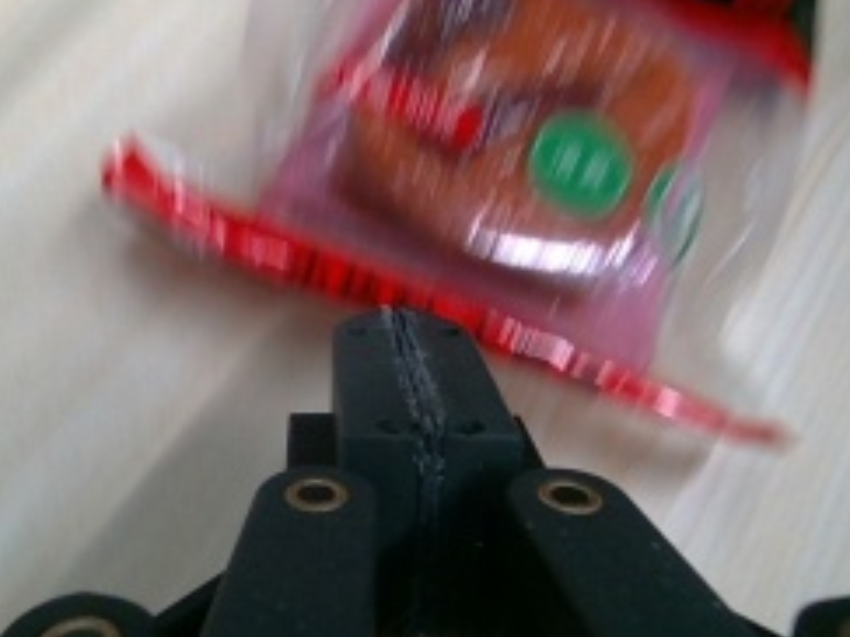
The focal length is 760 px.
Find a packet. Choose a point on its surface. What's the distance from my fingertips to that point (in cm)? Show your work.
Where the fingertips would meet: at (393, 376), depth ~ 11.4 cm
Packet: at (505, 166), depth ~ 12.5 cm
Forward = object depth - fingertip depth = 12.5 - 11.4 = 1.1 cm
Right of the fingertips ~ 1.9 cm
Down from the fingertips ~ -3.4 cm
Distance = sqrt(forward**2 + right**2 + down**2) = sqrt(1.1**2 + 1.9**2 + (-3.4)**2) = 4.0 cm
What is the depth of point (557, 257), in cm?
12.2
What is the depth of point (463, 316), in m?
0.118
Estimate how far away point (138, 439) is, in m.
0.124
